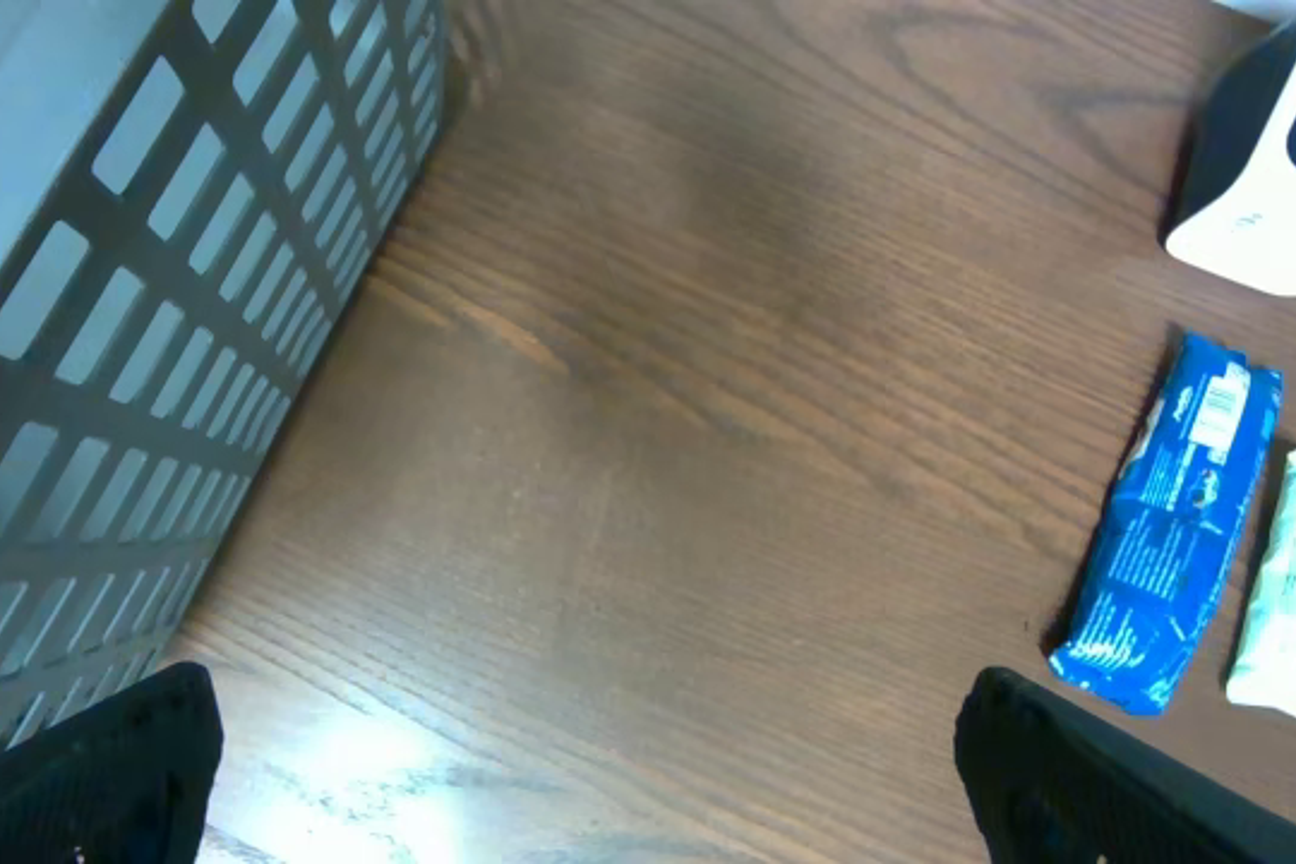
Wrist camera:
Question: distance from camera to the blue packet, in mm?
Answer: 375 mm.

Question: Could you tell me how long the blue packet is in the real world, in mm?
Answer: 191 mm.

